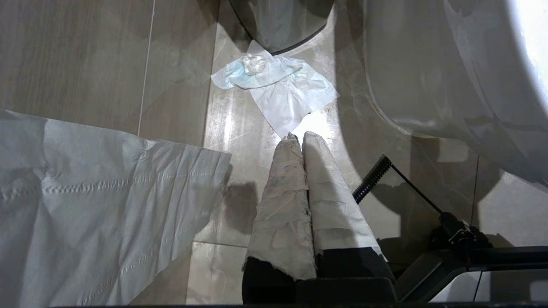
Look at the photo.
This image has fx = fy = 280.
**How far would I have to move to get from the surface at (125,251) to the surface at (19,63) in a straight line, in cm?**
around 15.4 cm

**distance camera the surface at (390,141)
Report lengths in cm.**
around 61.7 cm

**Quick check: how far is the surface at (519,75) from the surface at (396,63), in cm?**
around 32.4 cm

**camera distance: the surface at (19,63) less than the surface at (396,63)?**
yes

